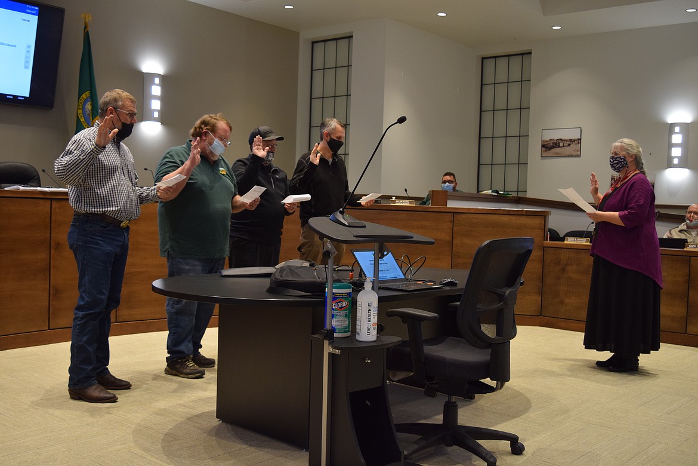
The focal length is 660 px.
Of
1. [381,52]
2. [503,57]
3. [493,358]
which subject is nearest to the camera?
[493,358]

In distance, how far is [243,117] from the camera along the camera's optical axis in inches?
329

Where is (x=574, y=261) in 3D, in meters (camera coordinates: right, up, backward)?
(1.92, -0.25, -5.61)

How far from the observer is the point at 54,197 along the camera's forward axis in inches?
173

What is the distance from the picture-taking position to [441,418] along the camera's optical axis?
3.17 metres

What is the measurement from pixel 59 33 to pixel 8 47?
512 mm

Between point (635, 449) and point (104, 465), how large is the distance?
6.97 feet

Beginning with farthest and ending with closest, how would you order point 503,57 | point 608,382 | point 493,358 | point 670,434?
point 503,57 > point 608,382 > point 670,434 > point 493,358

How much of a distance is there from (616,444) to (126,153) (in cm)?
268

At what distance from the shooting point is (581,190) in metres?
9.13

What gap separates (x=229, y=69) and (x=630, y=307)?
575cm

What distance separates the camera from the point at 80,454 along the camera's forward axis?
251 cm

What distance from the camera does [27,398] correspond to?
10.6 feet

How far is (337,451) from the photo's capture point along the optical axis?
2225 mm

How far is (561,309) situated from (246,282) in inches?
144

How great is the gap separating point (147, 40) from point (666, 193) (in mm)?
6730

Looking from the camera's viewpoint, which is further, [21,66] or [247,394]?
[21,66]

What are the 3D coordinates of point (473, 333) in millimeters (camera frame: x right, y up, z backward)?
(466, -375, -2465)

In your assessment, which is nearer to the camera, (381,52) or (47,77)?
(47,77)

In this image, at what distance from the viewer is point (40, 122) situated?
6.56 metres

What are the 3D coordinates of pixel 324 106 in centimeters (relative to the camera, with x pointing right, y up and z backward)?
(-35, 177, -924)

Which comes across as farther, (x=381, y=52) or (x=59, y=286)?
(x=381, y=52)

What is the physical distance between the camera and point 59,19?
645 cm
